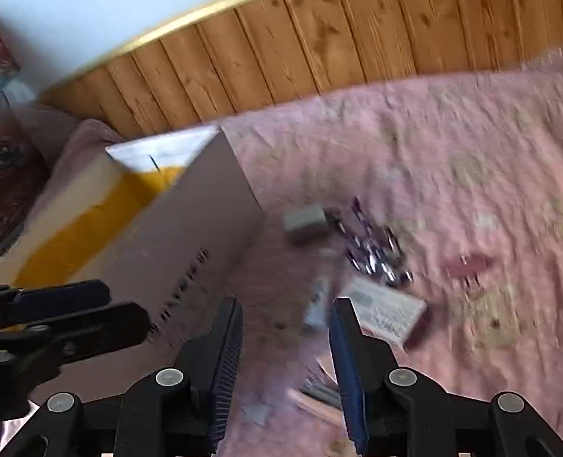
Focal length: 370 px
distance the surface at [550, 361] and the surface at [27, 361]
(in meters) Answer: 0.288 m
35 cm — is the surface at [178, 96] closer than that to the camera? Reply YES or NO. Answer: NO
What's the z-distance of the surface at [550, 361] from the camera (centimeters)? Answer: 19.0 cm
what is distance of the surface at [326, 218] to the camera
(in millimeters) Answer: 370 mm
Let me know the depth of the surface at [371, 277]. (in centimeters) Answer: 30.9 cm
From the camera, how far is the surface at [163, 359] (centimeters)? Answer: 29.8 cm
